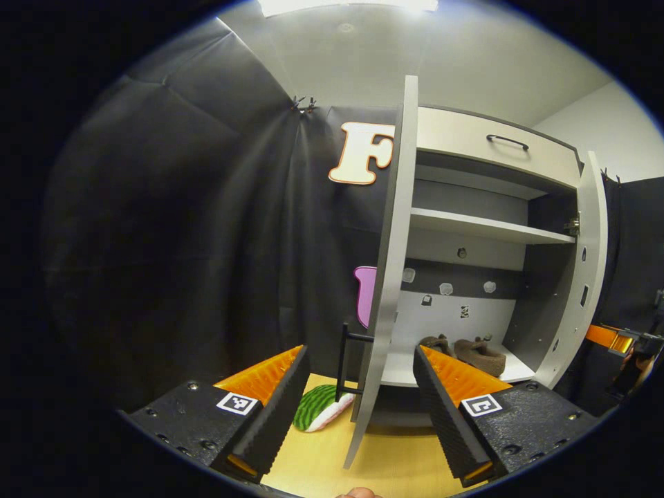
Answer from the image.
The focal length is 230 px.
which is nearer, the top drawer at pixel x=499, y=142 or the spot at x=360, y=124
top drawer at pixel x=499, y=142
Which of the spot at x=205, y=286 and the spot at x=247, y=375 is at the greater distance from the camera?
spot at x=205, y=286
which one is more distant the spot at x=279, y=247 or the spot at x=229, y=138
spot at x=279, y=247
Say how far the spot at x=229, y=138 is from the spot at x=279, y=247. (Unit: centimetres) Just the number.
47.9
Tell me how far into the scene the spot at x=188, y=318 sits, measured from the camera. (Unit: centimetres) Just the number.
40.2
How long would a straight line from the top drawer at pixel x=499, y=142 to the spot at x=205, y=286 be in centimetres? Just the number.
79.3
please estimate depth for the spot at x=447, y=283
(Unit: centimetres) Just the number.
62.5
